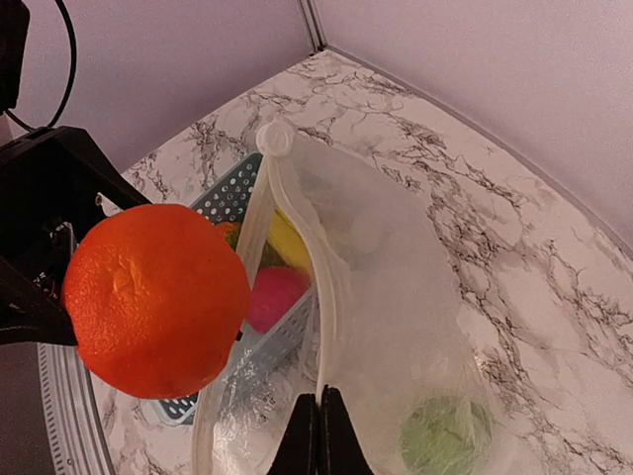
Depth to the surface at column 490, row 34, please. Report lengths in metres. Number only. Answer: 0.356
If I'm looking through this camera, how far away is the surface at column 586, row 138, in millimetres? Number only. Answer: 313
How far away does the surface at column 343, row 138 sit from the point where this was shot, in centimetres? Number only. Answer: 53.4
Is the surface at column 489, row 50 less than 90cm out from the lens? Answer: yes
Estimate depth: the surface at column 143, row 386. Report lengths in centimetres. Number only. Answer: 9.6
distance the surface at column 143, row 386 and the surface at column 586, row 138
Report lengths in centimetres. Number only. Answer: 48.4
